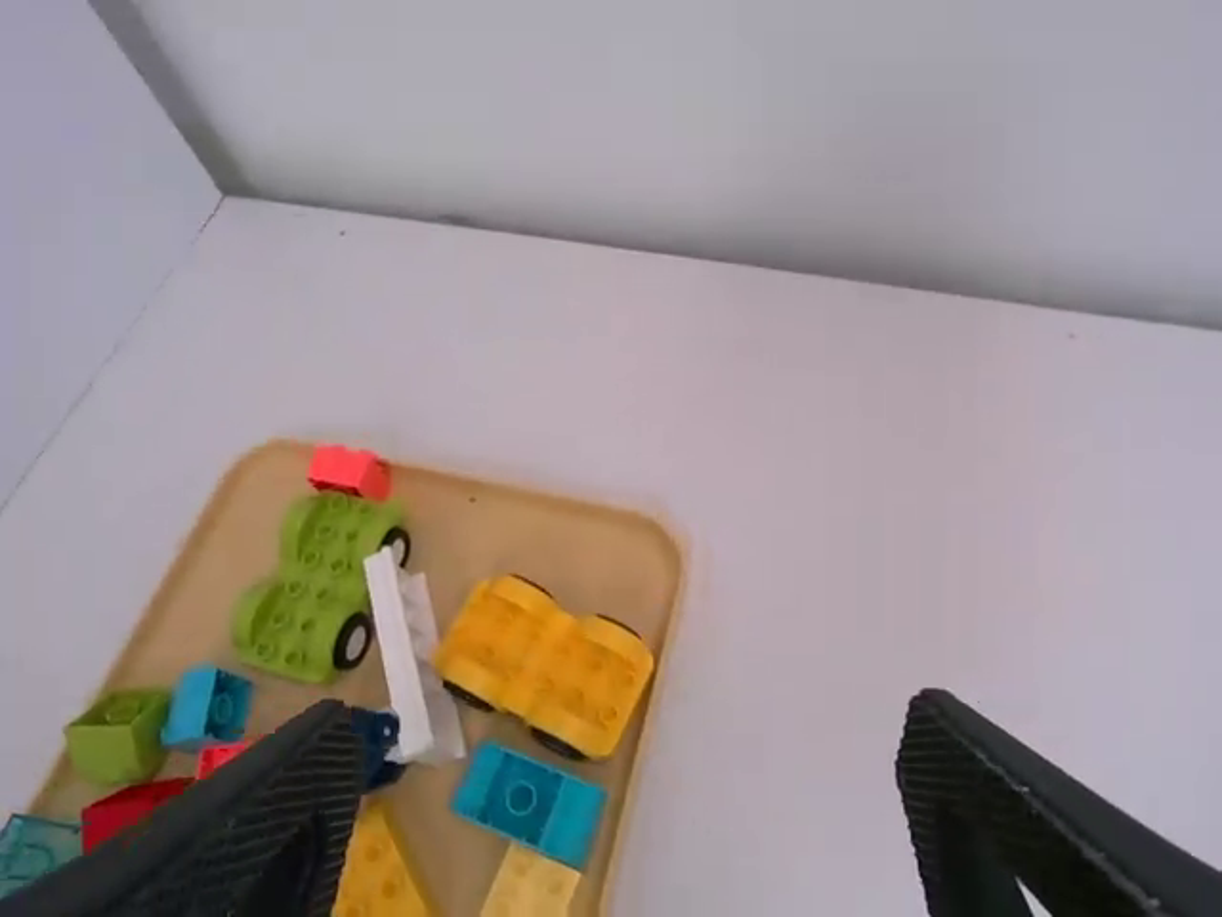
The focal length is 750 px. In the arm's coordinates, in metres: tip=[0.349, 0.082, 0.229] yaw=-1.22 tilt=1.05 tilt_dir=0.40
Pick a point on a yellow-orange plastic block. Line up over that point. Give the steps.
Yellow-orange plastic block: at (531, 887)
Going straight down, the gripper lands at: (682, 890)
Error right in the picture ≈ -0.061 m
Error up in the picture ≈ 0.000 m
Picture right, in the arm's axes = (cos(yaw), sin(yaw)) = (cos(-1.22), sin(-1.22)) = (0.344, -0.939)
Picture up, in the arm's axes = (-sin(yaw), cos(yaw)) = (0.939, 0.344)
Move = error right · picture right + error up · picture up = -0.061 · (0.344, -0.939) + 0.000 · (0.939, 0.344) = (-0.021, 0.057) m
Target = tip + move = (0.349, 0.082) + (-0.021, 0.057) = (0.328, 0.139) m
Distance to move = √((-0.021)² + 0.057²) = 0.061 m
Lined up to begin with (within 0.02 m)? 0.061 ≥ 0.02, so no
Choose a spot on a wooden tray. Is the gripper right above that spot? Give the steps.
Wooden tray: at (608, 562)
Going straight down, the gripper lands at: (682, 890)
Error right in the picture ≈ -0.033 m
Error up in the picture ≈ 0.149 m
Picture right, in the arm's axes = (cos(yaw), sin(yaw)) = (cos(-1.22), sin(-1.22)) = (0.344, -0.939)
Picture up, in the arm's axes = (-sin(yaw), cos(yaw)) = (0.939, 0.344)
Move = error right · picture right + error up · picture up = -0.033 · (0.344, -0.939) + 0.149 · (0.939, 0.344) = (0.129, 0.082) m
Target = tip + move = (0.349, 0.082) + (0.129, 0.082) = (0.478, 0.164) m
Distance to move = √(0.129² + 0.082²) = 0.153 m
Lined up (within 0.02 m)? 0.153 ≥ 0.02, so no
